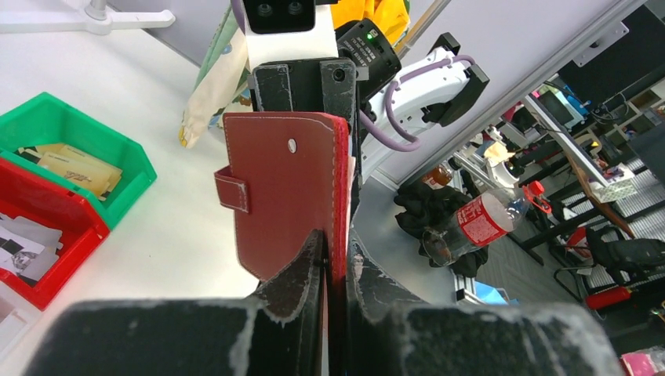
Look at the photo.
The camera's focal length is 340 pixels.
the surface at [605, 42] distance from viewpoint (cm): 81
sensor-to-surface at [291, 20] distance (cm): 21
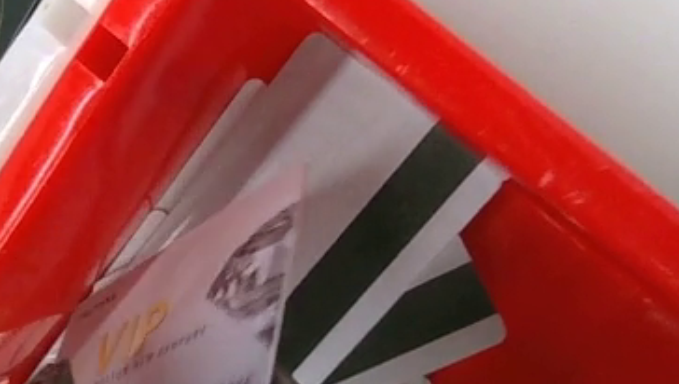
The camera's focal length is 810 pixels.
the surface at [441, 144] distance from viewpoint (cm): 18
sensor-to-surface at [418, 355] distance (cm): 19
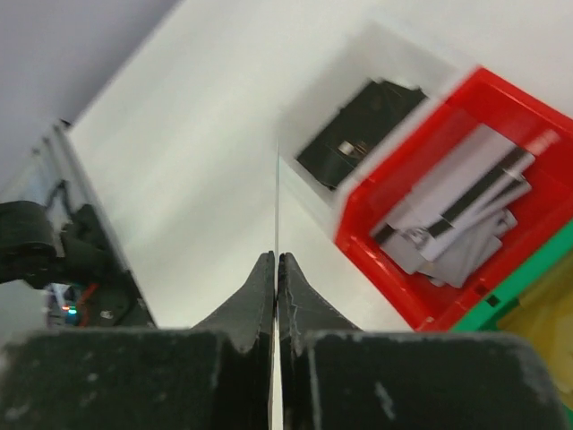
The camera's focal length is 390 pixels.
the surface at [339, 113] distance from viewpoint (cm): 41
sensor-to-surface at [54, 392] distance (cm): 3
